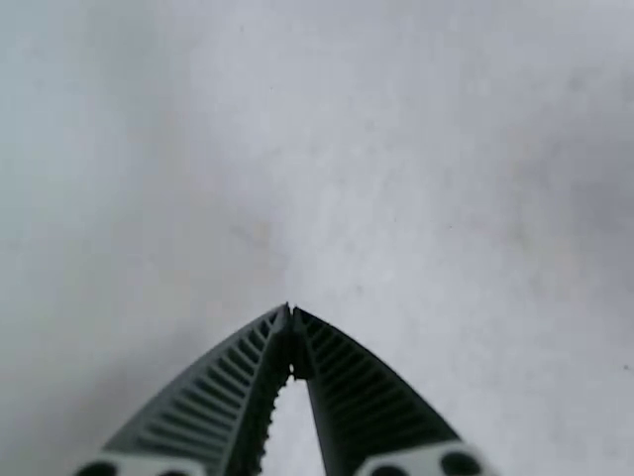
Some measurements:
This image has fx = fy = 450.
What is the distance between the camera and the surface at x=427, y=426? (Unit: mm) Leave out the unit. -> 89
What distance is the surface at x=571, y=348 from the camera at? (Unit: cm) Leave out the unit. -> 15.3
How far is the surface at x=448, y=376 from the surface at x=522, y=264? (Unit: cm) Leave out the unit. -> 4.6
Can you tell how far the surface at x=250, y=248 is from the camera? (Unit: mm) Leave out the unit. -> 163
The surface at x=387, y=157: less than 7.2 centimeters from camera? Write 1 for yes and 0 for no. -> 0
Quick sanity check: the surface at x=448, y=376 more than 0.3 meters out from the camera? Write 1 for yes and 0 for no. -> 0
